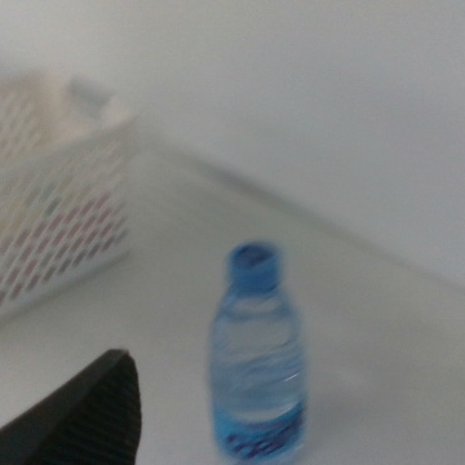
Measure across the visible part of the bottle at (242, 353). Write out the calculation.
Real size ≈ 5.9 cm
Edges: (209, 353), (304, 353)
Size in pixels = 304 - 209 = 95 px
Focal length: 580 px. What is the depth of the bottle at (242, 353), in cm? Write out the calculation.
Distance = focal length * real size / size in pixels = 580 * 5.9 / 95 = 36.0 cm
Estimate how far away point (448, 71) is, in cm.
48.4
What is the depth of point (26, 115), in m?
0.64
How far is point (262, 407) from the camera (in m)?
0.36
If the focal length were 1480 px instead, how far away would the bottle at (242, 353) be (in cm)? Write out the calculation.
Distance = focal length * real size / size in pixels = 1480 * 5.9 / 95 = 91.9 cm
